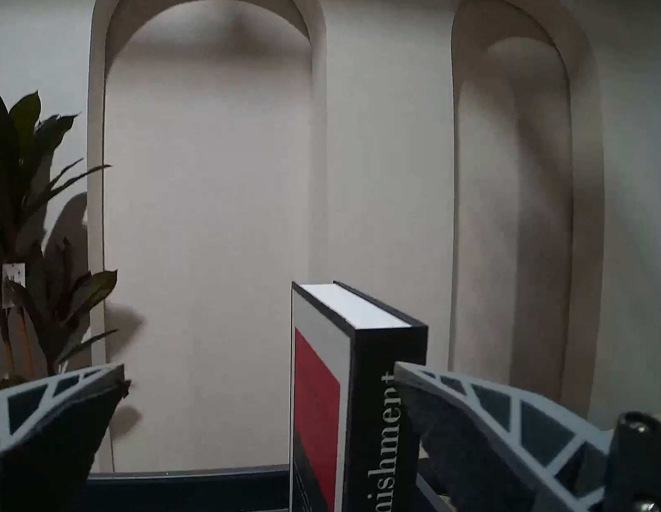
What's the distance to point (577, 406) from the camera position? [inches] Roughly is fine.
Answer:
74
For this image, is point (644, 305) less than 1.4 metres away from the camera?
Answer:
No
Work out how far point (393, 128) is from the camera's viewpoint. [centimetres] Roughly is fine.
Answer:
147
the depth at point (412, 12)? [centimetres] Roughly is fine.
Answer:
147
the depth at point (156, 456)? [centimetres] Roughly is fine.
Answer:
148
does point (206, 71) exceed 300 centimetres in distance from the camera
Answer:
No
